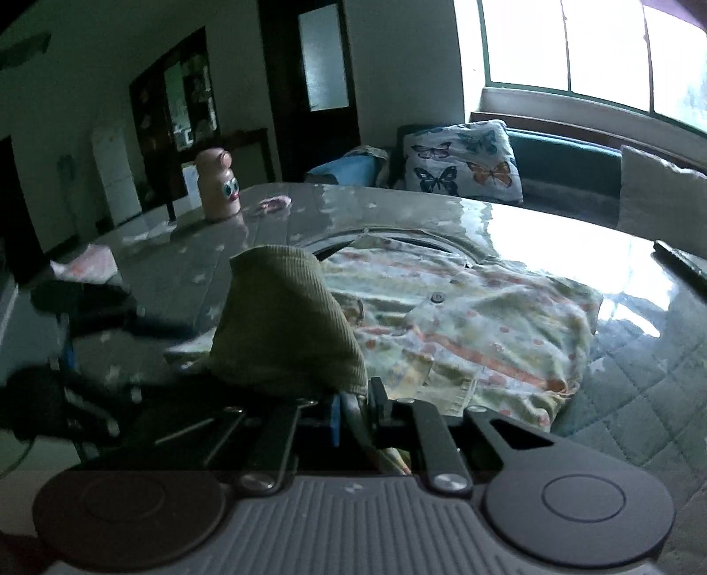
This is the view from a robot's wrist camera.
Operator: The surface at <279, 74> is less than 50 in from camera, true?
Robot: No
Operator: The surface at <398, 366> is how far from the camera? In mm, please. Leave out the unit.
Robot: 255
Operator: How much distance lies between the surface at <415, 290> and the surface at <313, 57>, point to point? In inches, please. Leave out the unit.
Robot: 114.4
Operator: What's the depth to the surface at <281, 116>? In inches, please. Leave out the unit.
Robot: 97.9
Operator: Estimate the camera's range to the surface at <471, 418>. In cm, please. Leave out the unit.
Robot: 8.8
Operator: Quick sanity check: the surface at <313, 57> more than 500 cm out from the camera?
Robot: No
